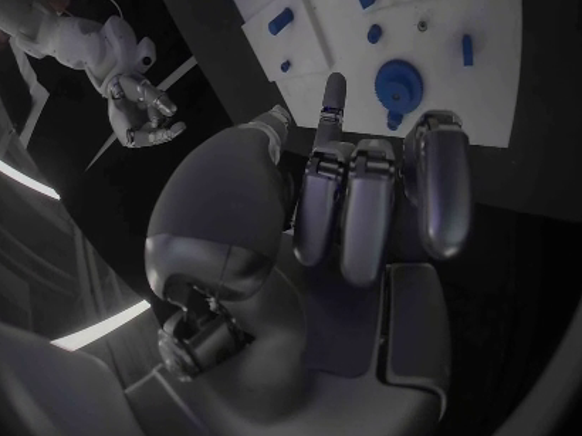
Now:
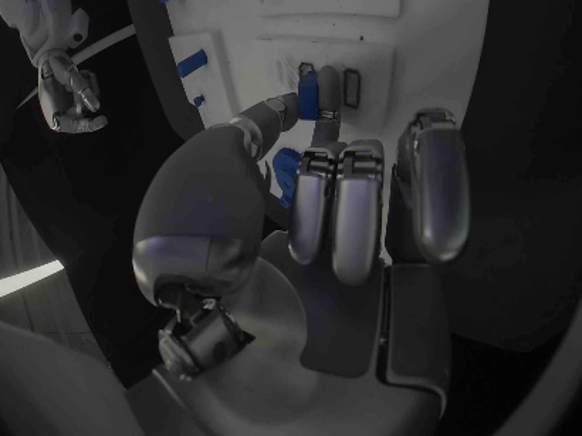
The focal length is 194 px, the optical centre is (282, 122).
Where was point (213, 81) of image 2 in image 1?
[302, 35]
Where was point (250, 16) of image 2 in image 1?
out of view
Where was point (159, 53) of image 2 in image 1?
[226, 56]
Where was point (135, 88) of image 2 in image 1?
[195, 124]
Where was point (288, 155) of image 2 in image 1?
[392, 66]
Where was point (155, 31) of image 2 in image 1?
[219, 38]
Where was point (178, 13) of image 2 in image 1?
out of view
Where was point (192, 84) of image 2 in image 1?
[275, 57]
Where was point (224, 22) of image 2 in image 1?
out of view
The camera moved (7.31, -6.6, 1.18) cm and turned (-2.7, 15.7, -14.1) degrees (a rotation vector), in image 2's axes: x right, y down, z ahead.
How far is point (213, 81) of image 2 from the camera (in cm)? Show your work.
Same point in image 1: (302, 35)
Lens distortion: too large to triangulate
Depth by eye: about 24.4 cm
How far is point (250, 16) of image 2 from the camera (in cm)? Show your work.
Same point in image 1: out of view, so can't triangulate
Depth by eye: about 16.8 cm
